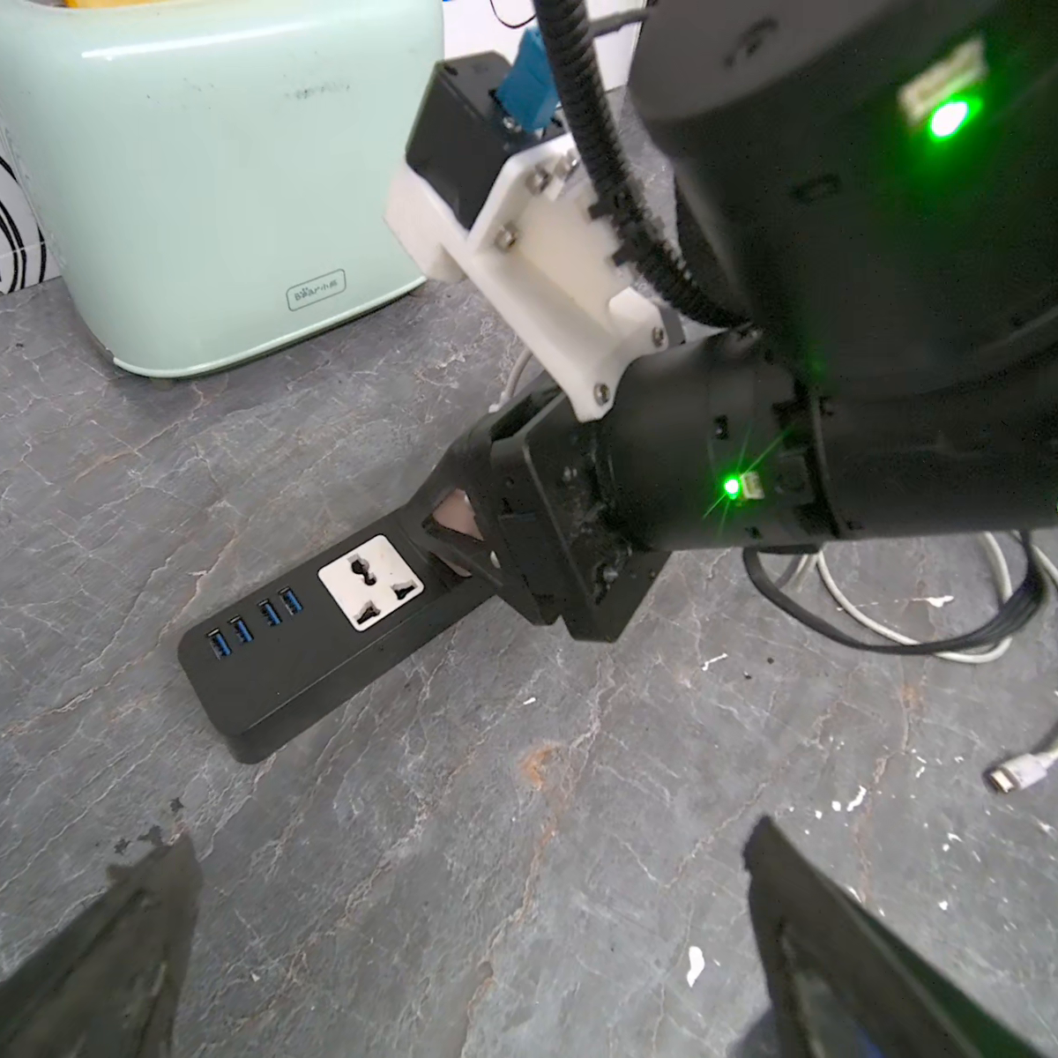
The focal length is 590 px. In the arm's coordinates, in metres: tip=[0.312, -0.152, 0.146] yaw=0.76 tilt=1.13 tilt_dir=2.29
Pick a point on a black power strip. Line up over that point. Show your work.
Black power strip: at (274, 659)
Where the gripper would land: (433, 954)
Offset right in the picture ≈ -0.067 m
Offset up in the picture ≈ 0.087 m
Picture right, in the arm's axes = (cos(yaw), sin(yaw)) = (cos(0.76), sin(0.76)) = (0.725, 0.689)
Picture up, in the arm's axes = (-sin(yaw), cos(yaw)) = (-0.689, 0.725)
Move = offset right × picture right + offset up × picture up = -0.067 × (0.725, 0.689) + 0.087 × (-0.689, 0.725) = (-0.109, 0.017) m
Goal = tip + move = (0.312, -0.152) + (-0.109, 0.017) = (0.203, -0.135) m
Distance to move = √((-0.109)² + 0.017²) = 0.110 m
Lined up to begin with (within 0.02 m)? 0.110 ≥ 0.02, so no
